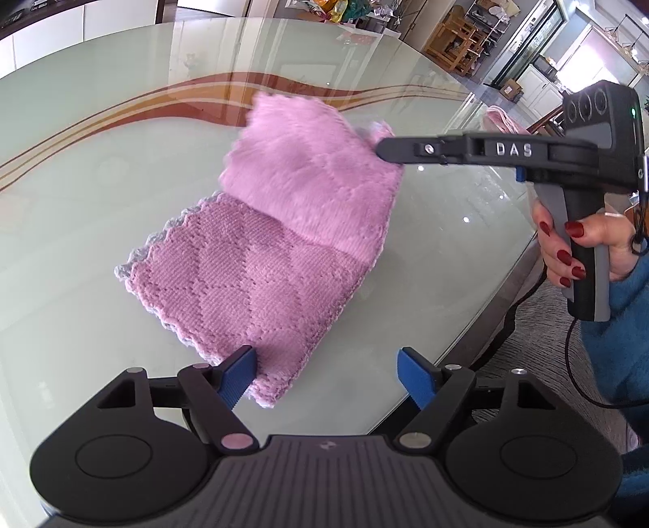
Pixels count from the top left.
How far apart, point to point, are point (314,353) and point (341,340)? In centimetres, please. Looks like 2.0 centimetres.
Is point (170,308) more distant from the camera than 8 centimetres? Yes
Tell me which of point (314,353) and point (170,120) sits nearer to the lens. Looks like point (314,353).
What's the spatial distance between point (170,308) and point (170,120)? In centimetres, please. My estimate is 19.7 centimetres.
I'd like to know the distance between point (126,377) and point (499,281). In centimetres, please. About 31.4 centimetres.
How far from the camera would you say point (448,336) is? In centimetres, please. 22.0 centimetres.
